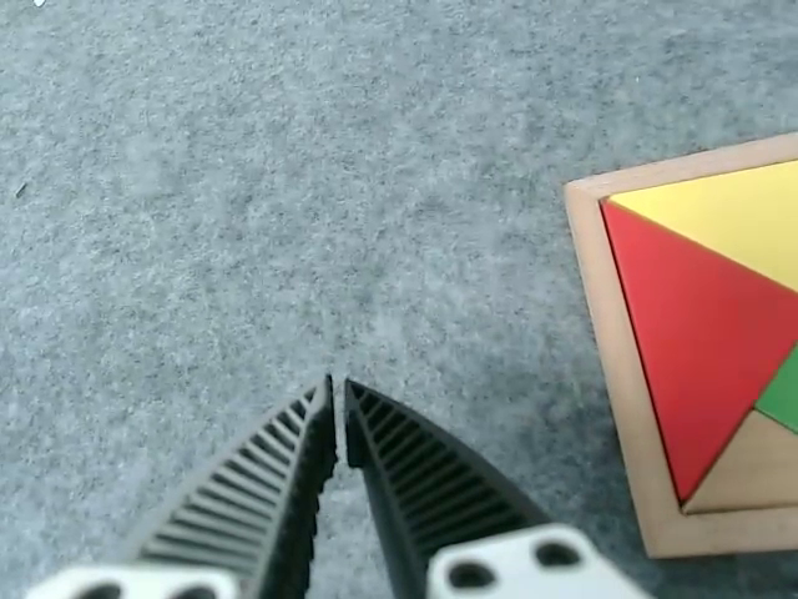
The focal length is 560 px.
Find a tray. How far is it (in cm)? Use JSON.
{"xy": [624, 376], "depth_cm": 16.1}
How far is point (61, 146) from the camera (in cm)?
30.1
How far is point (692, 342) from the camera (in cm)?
15.7
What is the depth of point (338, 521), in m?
0.176
